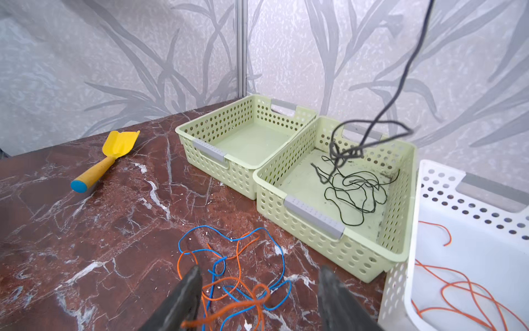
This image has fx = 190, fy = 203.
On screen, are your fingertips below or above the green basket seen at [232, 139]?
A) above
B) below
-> B)
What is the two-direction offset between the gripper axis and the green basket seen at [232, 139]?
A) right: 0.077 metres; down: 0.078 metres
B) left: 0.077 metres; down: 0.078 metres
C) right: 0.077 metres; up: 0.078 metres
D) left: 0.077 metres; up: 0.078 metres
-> B)
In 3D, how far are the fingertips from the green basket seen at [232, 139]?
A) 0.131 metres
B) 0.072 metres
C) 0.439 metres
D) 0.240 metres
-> C)
